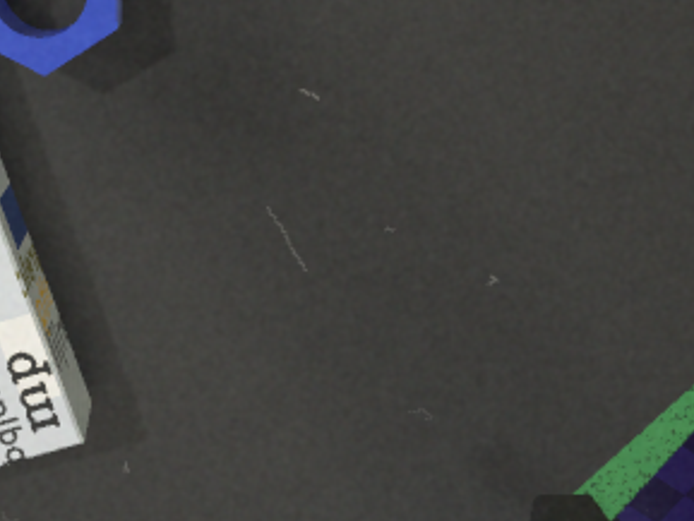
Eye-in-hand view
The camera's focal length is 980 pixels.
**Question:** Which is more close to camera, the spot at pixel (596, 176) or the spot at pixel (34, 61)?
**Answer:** the spot at pixel (34, 61)

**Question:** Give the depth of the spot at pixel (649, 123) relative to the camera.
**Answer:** 9.6 in

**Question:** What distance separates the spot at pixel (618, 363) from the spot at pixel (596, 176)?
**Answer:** 1.9 in

